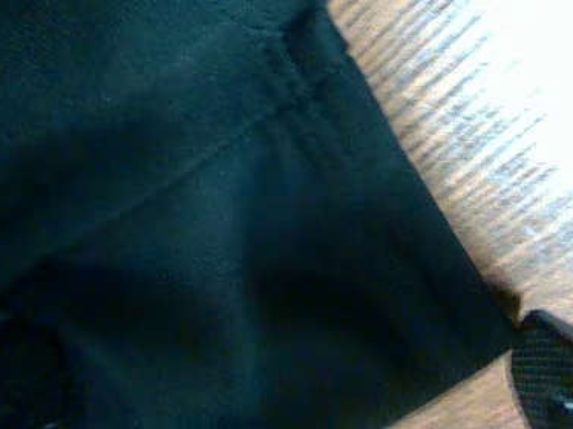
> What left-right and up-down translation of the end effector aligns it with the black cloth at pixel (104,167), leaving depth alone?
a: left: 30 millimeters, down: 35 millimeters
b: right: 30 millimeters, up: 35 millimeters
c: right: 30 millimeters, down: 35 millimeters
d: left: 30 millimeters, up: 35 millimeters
d
